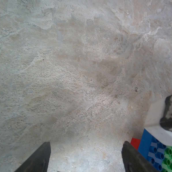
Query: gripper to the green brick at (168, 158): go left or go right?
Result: I'm going with right.
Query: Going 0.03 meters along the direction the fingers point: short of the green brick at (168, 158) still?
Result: no
